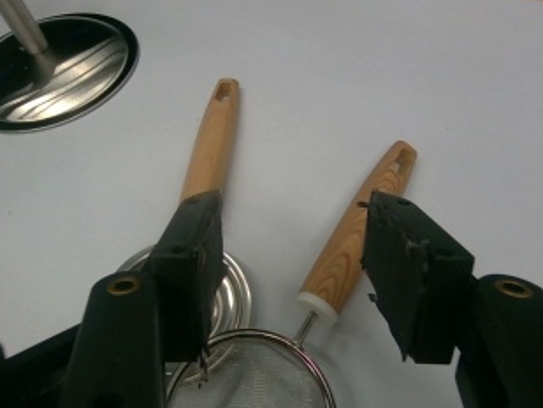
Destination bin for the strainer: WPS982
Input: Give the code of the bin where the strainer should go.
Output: WPS982
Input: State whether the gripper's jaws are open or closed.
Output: open
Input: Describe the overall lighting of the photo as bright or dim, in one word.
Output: dim
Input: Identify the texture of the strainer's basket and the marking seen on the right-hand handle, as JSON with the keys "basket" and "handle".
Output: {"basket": "fine mesh", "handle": "wood grain"}
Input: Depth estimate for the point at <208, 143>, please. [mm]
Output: 230 millimetres from the camera.
